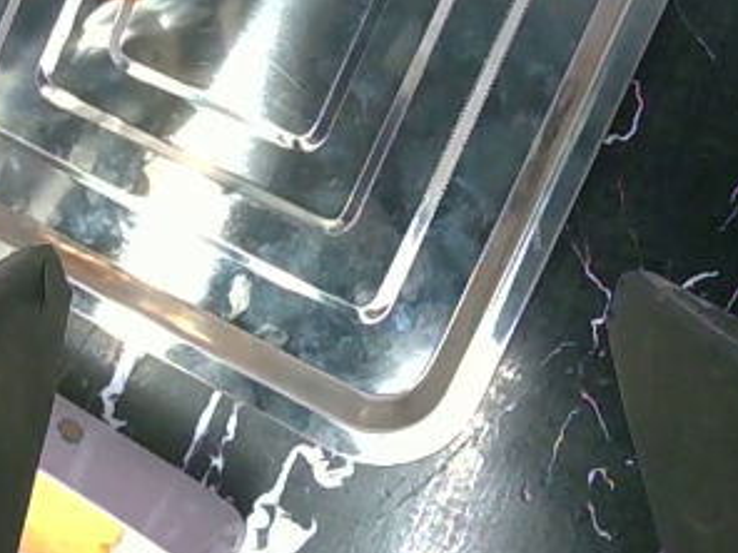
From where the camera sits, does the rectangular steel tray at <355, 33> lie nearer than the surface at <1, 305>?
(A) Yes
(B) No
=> (B) No
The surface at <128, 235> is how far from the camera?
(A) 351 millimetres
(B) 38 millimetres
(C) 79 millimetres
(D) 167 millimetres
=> (A) 351 millimetres
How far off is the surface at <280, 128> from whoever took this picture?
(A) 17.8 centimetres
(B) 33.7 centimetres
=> (B) 33.7 centimetres
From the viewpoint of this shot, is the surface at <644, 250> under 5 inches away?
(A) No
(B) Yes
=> (A) No
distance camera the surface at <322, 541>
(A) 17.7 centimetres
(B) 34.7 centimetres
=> (B) 34.7 centimetres
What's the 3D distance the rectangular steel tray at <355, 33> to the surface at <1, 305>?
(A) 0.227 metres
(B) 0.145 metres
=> (A) 0.227 metres
